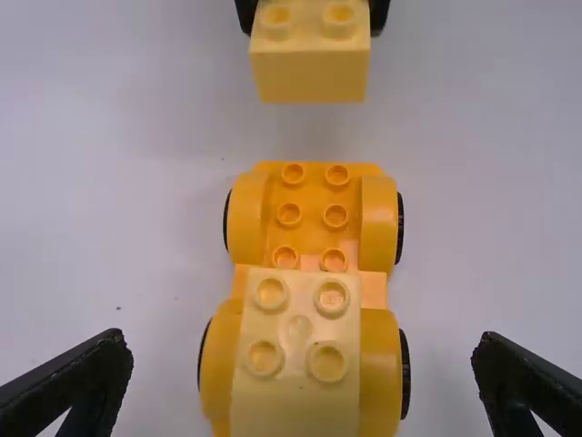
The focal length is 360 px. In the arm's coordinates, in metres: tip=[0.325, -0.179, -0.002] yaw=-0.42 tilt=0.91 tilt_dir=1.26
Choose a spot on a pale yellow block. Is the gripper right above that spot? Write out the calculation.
Pale yellow block: at (297, 401)
Going straight down, the gripper lands at: (300, 350)
Offset right in the picture ≈ 0.000 m
Offset up in the picture ≈ -0.012 m
Picture right, in the arm's axes = (cos(yaw), sin(yaw)) = (cos(-0.42), sin(-0.42)) = (0.913, -0.408)
Picture up, in the arm's axes = (-sin(yaw), cos(yaw)) = (0.408, 0.913)
Move = offset right · picture right + offset up · picture up = 0.000 · (0.913, -0.408) + (-0.012) · (0.408, 0.913) = (-0.005, -0.011) m
Goal = tip + move = (0.325, -0.179) + (-0.005, -0.011) = (0.320, -0.190) m
Distance to move = √((-0.005)² + (-0.011)²) = 0.012 m
Lined up (within 0.02 m)? 0.012 < 0.02, so yes
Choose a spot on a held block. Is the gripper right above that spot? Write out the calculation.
Held block: at (310, 74)
Going straight down, the gripper lands at: (300, 350)
Offset right in the picture ≈ 0.008 m
Offset up in the picture ≈ 0.068 m
Picture right, in the arm's axes = (cos(yaw), sin(yaw)) = (cos(-0.42), sin(-0.42)) = (0.913, -0.408)
Picture up, in the arm's axes = (-sin(yaw), cos(yaw)) = (0.408, 0.913)
Move = offset right · picture right + offset up · picture up = 0.008 · (0.913, -0.408) + 0.068 · (0.408, 0.913) = (0.035, 0.059) m
Goal = tip + move = (0.325, -0.179) + (0.035, 0.059) = (0.360, -0.120) m
Distance to move = √(0.035² + 0.059²) = 0.069 m
Lined up (within 0.02 m)? 0.069 ≥ 0.02, so no
